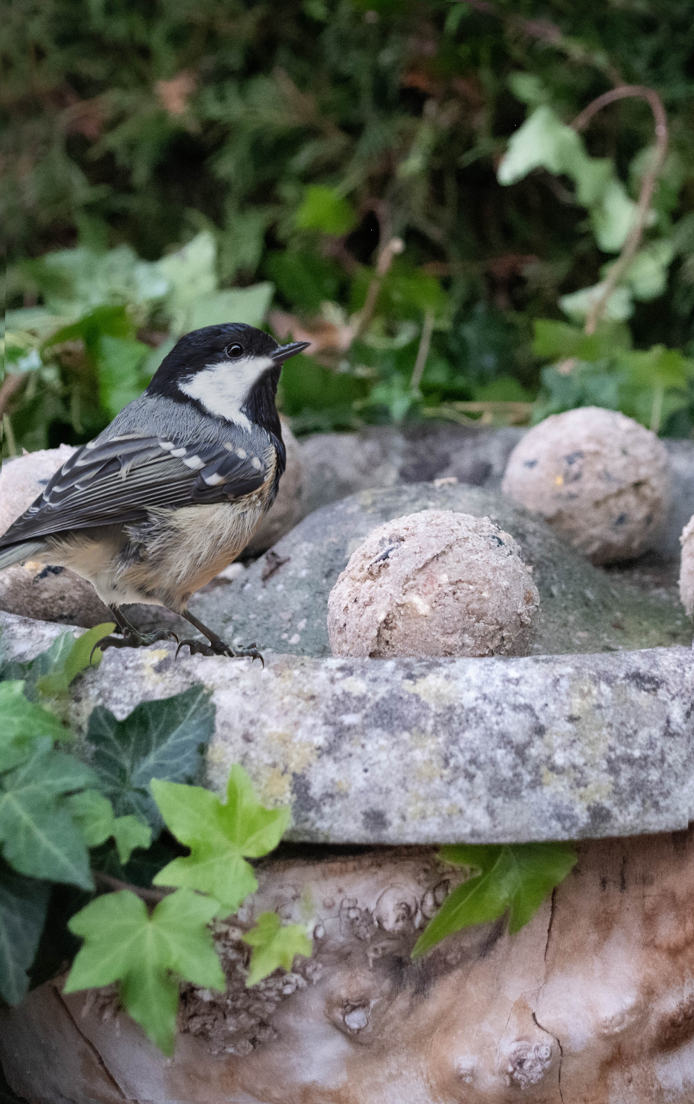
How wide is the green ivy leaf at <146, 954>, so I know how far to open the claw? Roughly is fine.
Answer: 4 cm.
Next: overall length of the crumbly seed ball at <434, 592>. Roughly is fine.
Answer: 6 cm.
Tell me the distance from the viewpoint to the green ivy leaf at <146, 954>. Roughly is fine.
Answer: 32 cm.
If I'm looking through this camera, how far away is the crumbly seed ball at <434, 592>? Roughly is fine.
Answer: 38 cm.
